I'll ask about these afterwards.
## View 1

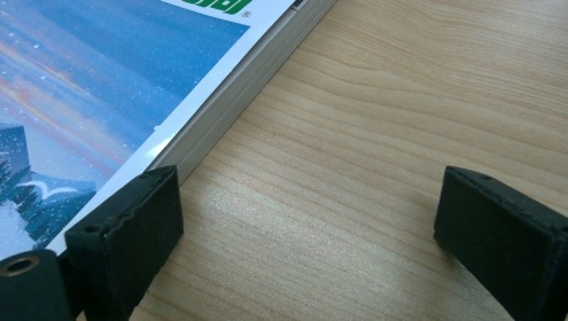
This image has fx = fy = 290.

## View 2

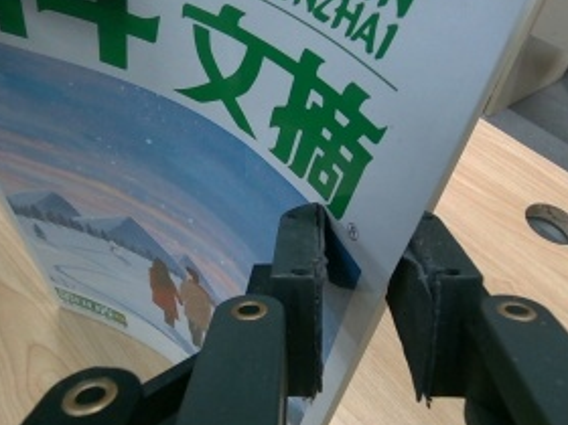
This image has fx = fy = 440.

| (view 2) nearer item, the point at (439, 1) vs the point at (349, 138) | the point at (439, 1) |
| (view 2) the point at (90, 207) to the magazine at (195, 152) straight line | 0.075 m |
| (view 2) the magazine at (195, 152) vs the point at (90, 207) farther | the point at (90, 207) |
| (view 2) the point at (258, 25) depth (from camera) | 0.111 m |
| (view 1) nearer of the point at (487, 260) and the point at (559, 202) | the point at (487, 260) |
